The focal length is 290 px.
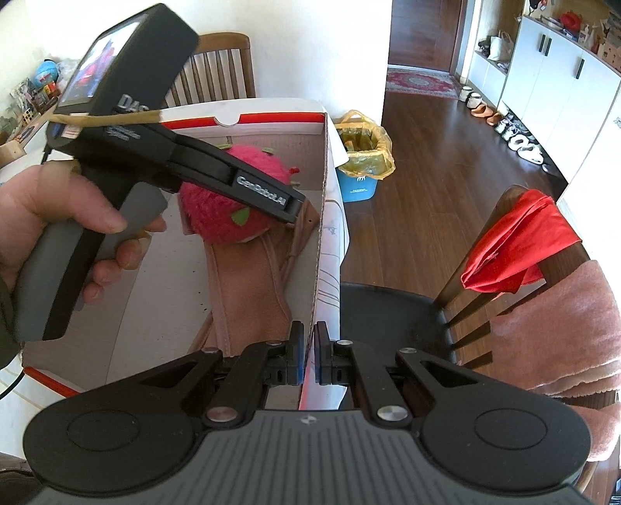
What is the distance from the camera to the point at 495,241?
355 mm

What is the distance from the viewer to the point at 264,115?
25.3 cm

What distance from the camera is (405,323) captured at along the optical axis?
59.3cm

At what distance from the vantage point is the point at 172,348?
238 millimetres

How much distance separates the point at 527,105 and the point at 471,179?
889 millimetres

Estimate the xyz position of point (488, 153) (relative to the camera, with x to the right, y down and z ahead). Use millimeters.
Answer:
(1171, -692, 1539)

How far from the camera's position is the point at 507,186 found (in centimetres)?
137.3

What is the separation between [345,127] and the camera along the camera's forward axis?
119.2cm

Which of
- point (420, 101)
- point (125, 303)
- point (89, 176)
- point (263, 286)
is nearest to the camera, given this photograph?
point (89, 176)

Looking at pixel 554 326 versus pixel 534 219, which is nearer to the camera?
pixel 554 326

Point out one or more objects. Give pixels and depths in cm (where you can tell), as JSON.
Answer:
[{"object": "pink towel", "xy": [562, 329]}, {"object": "plush", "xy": [217, 218]}, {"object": "red cloth", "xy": [512, 240], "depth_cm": 33.2}, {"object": "yellow bag", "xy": [361, 155], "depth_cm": 107.4}]

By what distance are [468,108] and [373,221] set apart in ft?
5.261

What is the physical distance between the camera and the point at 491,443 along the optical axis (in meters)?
0.040

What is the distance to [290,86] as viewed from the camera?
1.084 m

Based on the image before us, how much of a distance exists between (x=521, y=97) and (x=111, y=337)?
2.429 meters

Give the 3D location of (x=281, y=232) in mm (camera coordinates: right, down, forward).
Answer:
(-25, -25, 266)

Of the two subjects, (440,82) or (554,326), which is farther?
(440,82)

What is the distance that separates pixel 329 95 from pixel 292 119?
1.051 metres
